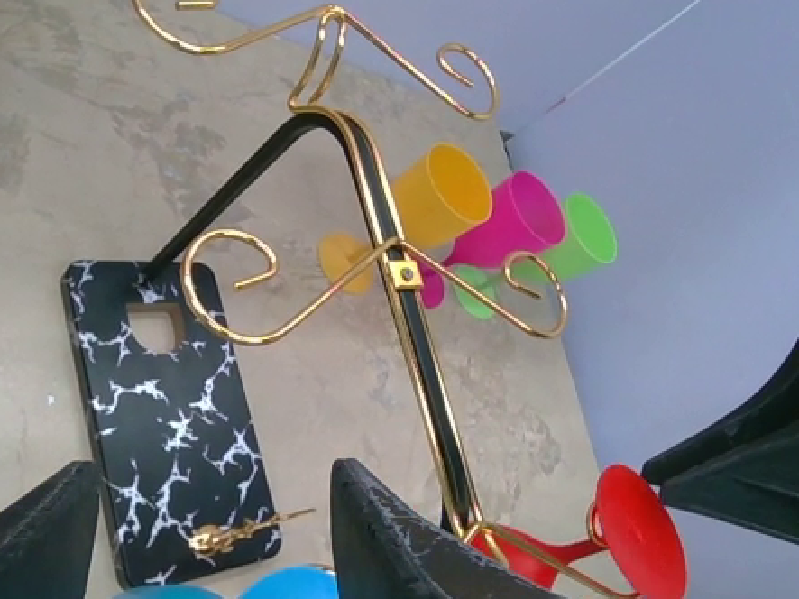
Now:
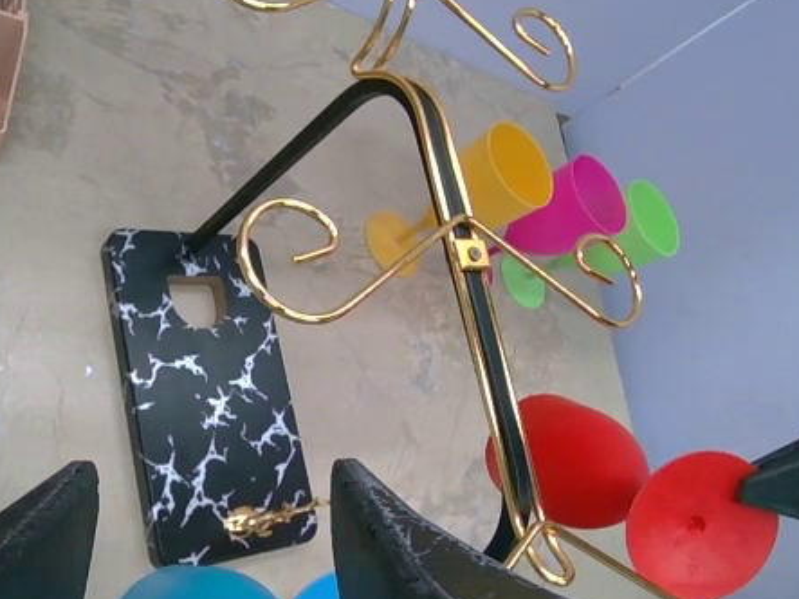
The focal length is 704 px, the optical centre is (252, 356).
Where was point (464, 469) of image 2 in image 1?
[425, 478]
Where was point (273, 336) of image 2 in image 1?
[231, 358]
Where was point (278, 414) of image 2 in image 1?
[239, 433]
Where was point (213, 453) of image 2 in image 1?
[177, 475]
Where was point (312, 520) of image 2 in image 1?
[277, 535]
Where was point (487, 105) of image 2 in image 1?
[432, 126]
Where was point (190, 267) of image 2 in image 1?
[147, 295]
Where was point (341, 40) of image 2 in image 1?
[286, 70]
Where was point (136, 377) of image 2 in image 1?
[98, 404]
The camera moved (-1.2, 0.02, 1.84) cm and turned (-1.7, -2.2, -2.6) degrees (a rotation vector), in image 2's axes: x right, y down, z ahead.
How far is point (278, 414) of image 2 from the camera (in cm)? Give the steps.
In image 1: (239, 433)
Lens distortion: small
Without the rotation = (239, 433) rotated by (1.7, 2.2, 2.6) degrees = (263, 412)
Shift in x = 263 − 278 = -15 px
Pixels from centre = 263 − 252 = 11 px
Depth = (focal length × move right − pixels from centre × move ahead) ÷ shift = (704 × (-1.2) − 11 × 1.84) ÷ (-15) = (-844.8 − 20.24) ÷ (-15) = -865.04 ÷ (-15) = 57.7 cm
